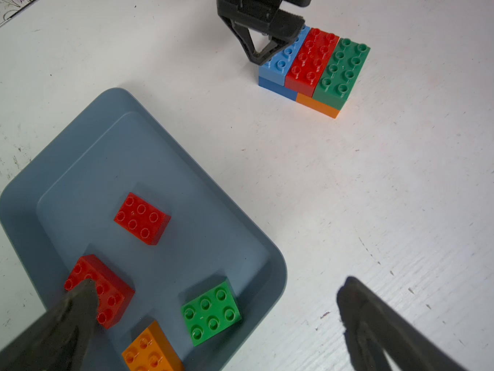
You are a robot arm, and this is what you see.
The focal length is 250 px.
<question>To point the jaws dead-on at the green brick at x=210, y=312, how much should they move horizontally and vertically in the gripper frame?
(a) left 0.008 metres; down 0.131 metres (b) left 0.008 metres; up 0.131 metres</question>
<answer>(a)</answer>
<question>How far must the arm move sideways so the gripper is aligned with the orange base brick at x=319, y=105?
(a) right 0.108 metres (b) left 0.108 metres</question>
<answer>(a)</answer>
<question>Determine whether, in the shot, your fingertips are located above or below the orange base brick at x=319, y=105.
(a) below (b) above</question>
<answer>(a)</answer>
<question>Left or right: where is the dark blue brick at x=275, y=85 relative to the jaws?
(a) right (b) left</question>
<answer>(a)</answer>
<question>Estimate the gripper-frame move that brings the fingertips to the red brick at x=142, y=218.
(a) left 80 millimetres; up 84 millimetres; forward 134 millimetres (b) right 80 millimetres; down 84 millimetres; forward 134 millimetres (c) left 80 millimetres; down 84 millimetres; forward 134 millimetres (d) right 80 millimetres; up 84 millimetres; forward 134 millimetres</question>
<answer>(c)</answer>
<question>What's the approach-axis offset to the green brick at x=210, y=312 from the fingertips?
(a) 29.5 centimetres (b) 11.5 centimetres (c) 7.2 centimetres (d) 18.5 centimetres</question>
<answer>(c)</answer>
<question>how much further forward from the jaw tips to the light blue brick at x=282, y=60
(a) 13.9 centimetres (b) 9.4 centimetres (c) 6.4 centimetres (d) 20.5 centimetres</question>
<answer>(d)</answer>
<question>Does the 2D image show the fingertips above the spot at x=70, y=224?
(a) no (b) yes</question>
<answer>(a)</answer>
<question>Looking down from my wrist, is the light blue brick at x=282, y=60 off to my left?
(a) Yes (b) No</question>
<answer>(b)</answer>
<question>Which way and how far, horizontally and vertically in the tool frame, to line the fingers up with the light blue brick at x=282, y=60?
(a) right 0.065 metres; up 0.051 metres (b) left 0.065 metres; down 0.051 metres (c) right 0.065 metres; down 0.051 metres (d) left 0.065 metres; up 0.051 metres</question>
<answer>(a)</answer>
